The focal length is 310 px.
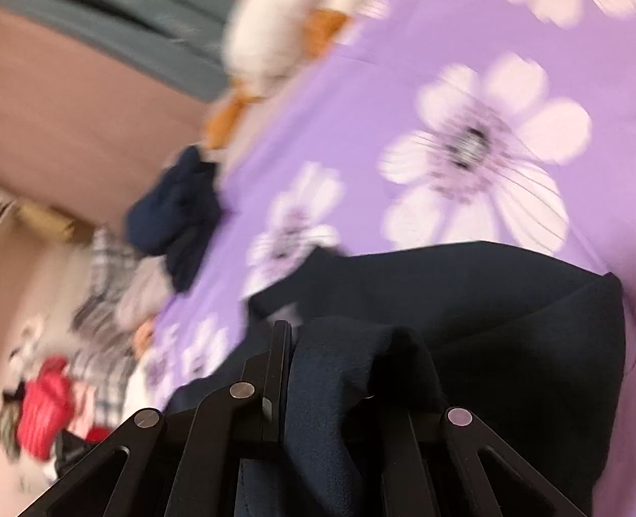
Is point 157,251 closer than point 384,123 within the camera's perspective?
No

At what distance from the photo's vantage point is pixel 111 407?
0.825m

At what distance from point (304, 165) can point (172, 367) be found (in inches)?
21.04

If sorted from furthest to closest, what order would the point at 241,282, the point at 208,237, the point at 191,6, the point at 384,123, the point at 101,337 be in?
the point at 101,337, the point at 191,6, the point at 208,237, the point at 241,282, the point at 384,123

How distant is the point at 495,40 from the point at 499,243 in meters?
0.237

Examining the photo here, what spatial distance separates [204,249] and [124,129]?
37.62 inches

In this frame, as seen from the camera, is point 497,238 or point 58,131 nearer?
point 497,238

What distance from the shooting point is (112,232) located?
4.217 feet

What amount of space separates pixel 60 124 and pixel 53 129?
0.060 m

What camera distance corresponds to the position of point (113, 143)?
46.28 inches

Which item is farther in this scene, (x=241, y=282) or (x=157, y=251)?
(x=157, y=251)

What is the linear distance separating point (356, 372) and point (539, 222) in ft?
0.539

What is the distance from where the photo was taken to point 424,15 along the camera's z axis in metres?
0.329

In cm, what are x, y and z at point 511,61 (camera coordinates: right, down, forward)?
(18.5, -18.1, 20.7)

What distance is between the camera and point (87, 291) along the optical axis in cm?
108.1

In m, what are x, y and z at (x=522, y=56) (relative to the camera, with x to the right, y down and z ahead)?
(0.193, -0.184, 0.197)

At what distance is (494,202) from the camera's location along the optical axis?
194 mm

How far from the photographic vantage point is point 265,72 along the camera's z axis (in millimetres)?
590

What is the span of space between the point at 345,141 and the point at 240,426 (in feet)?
1.287

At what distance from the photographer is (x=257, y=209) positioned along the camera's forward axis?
1.826 ft

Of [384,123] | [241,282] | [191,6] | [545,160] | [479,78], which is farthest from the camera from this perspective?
[191,6]

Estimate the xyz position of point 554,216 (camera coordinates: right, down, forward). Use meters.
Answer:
(0.148, -0.025, 0.153)

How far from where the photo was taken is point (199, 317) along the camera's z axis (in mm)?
601
